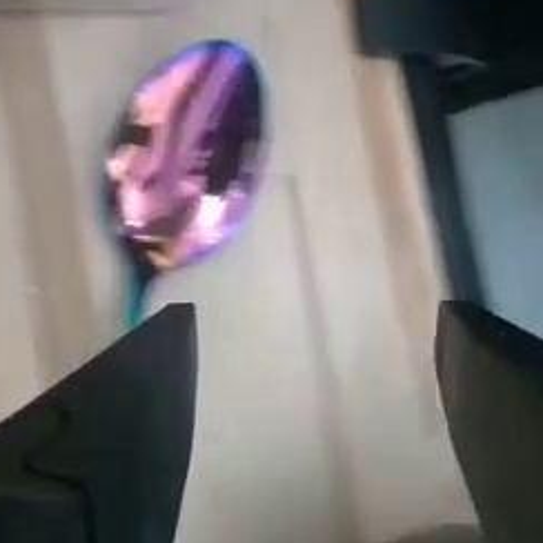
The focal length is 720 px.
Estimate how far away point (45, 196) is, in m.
0.19
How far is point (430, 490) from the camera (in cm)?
24.1
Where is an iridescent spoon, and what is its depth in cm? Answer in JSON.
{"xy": [185, 156], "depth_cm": 19.4}
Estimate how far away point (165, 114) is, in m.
0.19
